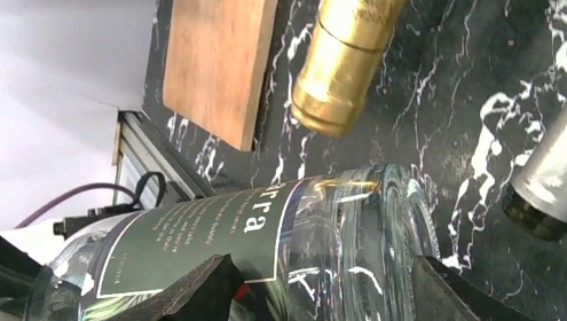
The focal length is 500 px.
> From the surface at (x=204, y=229), how far is the surface at (x=47, y=49), in metres? Answer in JSON.
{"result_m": 0.684}
> What's the range from the camera to the surface at (x=457, y=96), in metres? Answer in JSON.
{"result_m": 0.307}
> Next, the distance between the surface at (x=189, y=294) and the surface at (x=92, y=200). (in metres) Answer in JSON.
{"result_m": 0.830}
> dist the surface at (x=534, y=60) to the surface at (x=457, y=96), in metres? Answer in JSON.
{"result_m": 0.052}
> Check if the surface at (x=189, y=294) is closer to camera than the surface at (x=92, y=200). Answer in JSON.
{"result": true}
